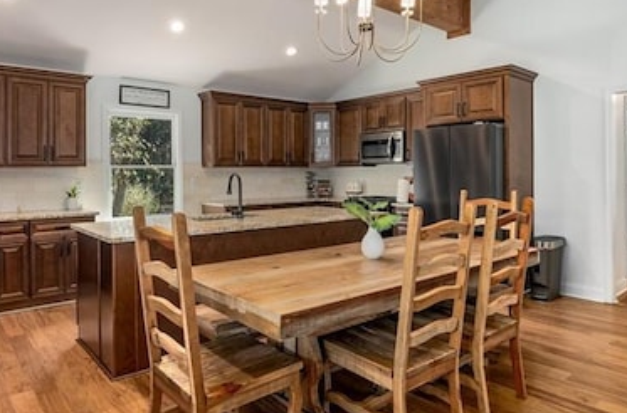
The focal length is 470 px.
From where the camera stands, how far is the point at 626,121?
4.62m

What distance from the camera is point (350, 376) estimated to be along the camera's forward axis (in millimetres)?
2892

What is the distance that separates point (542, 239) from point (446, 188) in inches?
41.2

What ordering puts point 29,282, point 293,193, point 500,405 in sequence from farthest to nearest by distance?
point 293,193
point 29,282
point 500,405

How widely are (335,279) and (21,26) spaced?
3.82 meters

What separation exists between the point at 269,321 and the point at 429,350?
2.95 ft

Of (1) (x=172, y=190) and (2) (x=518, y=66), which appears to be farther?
(1) (x=172, y=190)

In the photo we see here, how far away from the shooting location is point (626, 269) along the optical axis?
493 cm

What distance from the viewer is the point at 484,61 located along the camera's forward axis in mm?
5082

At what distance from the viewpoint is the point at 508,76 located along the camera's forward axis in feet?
14.6

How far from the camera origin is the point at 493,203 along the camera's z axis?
2184mm

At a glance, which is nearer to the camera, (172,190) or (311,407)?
(311,407)

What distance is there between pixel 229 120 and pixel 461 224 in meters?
4.51

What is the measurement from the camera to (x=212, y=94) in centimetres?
575

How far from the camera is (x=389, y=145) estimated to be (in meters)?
5.97

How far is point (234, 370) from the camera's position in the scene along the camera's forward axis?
1.91 meters

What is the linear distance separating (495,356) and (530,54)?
3.11 meters

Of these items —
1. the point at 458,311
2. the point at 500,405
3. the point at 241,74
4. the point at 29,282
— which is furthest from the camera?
the point at 241,74

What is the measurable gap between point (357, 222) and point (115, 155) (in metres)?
3.10

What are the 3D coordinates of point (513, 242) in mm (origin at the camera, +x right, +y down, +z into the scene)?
(1040, 183, 2546)

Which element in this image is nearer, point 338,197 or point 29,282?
point 29,282

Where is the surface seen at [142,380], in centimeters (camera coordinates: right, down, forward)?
(-105, 105, 284)

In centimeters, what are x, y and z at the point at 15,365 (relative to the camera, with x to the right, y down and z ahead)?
(-195, 103, 300)
